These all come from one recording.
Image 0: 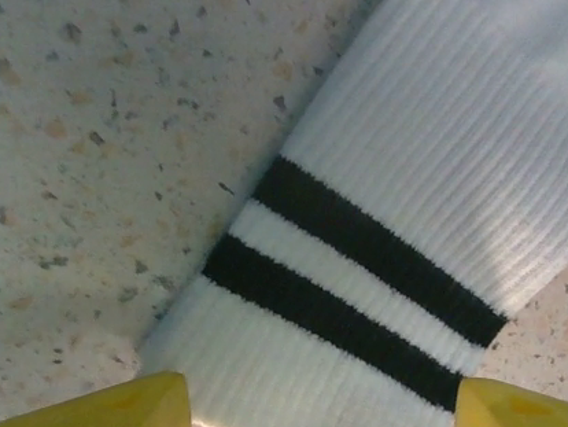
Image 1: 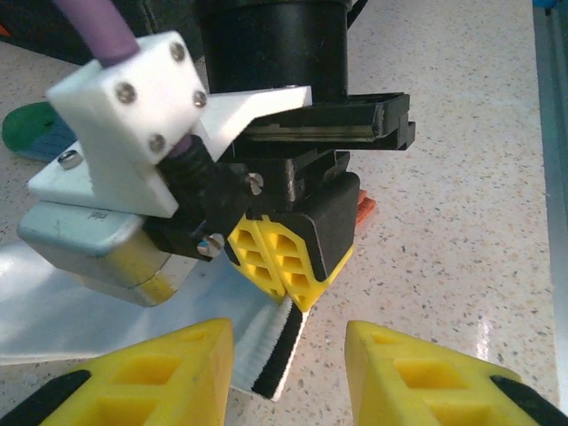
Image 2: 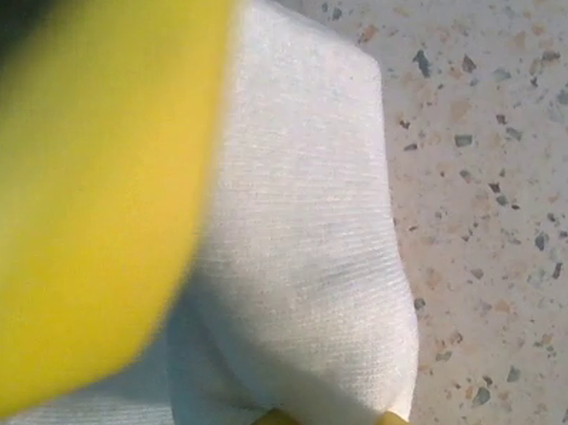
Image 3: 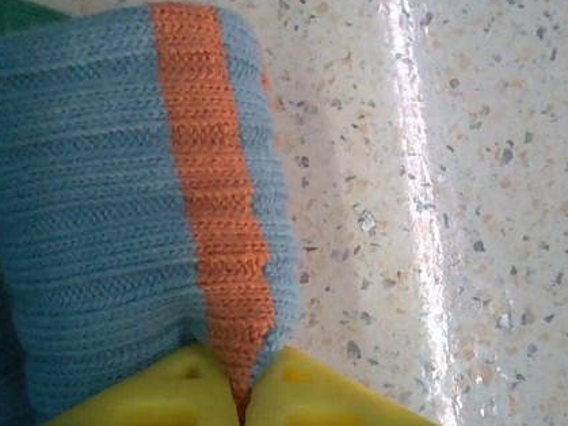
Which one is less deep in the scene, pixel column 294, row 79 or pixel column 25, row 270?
Pixel column 25, row 270.
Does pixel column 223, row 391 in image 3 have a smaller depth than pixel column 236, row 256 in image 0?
Yes.
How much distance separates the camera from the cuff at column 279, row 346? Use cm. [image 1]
16.0cm.
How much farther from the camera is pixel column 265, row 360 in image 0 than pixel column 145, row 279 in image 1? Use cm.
3.9cm.
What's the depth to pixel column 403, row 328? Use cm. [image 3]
12.9cm.
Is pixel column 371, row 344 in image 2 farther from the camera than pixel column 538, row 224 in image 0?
No.
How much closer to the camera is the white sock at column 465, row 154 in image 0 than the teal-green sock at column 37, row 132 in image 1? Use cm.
18.8cm.
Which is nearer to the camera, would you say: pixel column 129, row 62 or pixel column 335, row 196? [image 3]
Pixel column 129, row 62.
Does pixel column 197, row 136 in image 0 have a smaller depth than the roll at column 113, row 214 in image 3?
No.
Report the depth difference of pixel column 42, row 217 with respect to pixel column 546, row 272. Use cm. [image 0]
-2.3cm.
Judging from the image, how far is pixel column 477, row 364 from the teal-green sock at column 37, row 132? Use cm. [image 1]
37.3cm.
